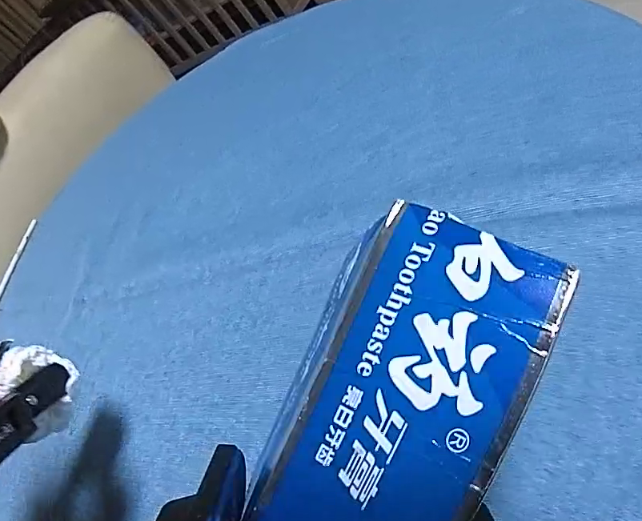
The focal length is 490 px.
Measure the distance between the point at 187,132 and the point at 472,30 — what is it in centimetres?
32.0

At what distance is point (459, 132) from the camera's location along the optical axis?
0.979ft

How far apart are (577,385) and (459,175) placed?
0.14 meters

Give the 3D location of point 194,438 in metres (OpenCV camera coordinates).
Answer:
(-0.071, 0.098, 0.255)

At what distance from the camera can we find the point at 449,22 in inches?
15.71

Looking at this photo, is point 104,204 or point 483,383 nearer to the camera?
point 483,383

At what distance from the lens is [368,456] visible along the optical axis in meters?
0.08

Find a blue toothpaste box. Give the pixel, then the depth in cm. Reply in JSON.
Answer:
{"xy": [404, 426], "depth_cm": 8.0}

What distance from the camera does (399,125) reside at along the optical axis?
33.4 cm

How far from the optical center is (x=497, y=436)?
2.96 inches

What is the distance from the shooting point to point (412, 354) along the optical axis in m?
0.08

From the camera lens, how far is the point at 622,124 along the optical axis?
23.8cm

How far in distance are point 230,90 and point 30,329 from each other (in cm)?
34.8

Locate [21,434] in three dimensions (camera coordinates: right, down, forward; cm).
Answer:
(-12.5, 6.8, 16.7)

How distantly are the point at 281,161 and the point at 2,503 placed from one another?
37.6 centimetres

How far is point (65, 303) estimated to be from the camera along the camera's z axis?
450 mm

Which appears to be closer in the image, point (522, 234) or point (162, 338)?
point (522, 234)

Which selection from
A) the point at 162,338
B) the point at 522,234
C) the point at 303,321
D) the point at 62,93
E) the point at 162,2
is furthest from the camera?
the point at 162,2
